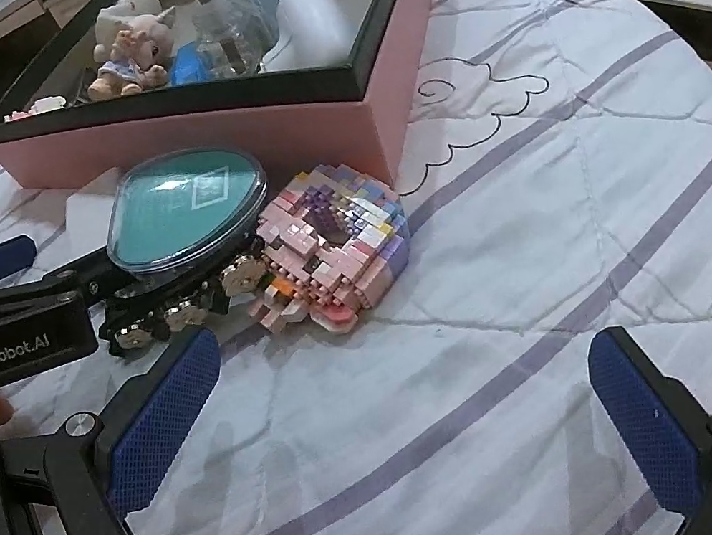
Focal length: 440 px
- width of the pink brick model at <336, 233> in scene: 5 cm
